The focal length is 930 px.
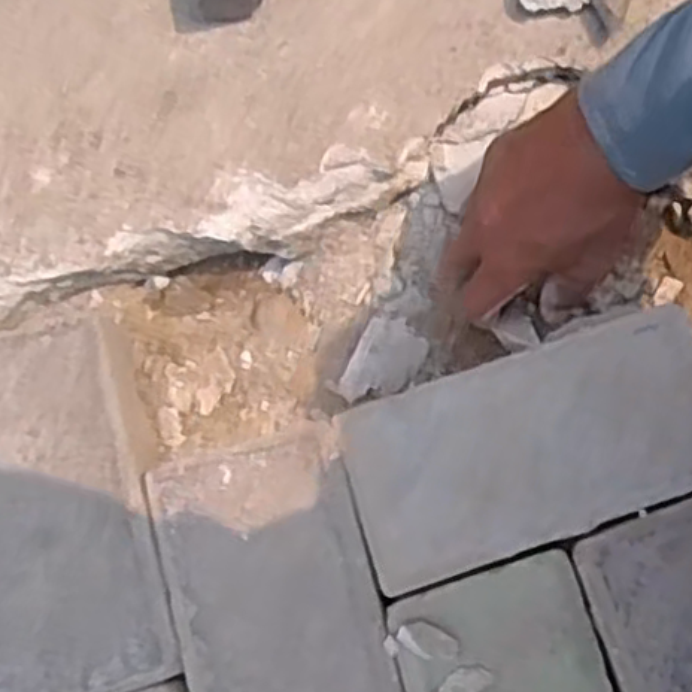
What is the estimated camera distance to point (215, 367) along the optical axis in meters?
0.589

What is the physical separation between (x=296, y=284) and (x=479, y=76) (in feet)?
0.569

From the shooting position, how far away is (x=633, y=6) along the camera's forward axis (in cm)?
54.2

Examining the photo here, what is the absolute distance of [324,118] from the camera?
1.836 ft

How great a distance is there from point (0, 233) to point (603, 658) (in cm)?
41.3

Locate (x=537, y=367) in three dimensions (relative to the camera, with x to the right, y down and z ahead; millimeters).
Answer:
(108, 12, 507)

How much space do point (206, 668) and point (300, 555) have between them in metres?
0.074

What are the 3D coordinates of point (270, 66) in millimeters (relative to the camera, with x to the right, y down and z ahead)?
(-40, -163, 562)

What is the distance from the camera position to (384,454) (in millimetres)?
511

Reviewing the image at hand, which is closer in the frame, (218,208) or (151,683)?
(151,683)

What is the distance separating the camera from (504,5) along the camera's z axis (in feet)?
1.798

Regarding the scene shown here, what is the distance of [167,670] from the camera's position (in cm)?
51.3

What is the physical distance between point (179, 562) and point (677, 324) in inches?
11.91

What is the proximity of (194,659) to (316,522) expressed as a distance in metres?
0.093

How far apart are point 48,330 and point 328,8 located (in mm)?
245

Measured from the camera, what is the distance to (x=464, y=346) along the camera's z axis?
1.891 feet

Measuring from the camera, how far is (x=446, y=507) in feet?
1.629

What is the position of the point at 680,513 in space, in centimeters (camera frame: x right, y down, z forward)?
(18.3, 9.2, 48.1)

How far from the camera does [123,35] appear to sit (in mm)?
576

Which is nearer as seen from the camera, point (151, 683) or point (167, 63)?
point (151, 683)
